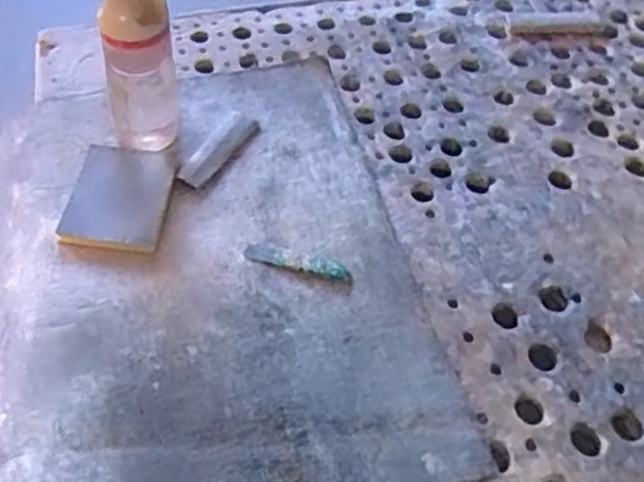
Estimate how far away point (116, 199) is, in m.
0.758
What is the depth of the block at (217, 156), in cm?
81.8
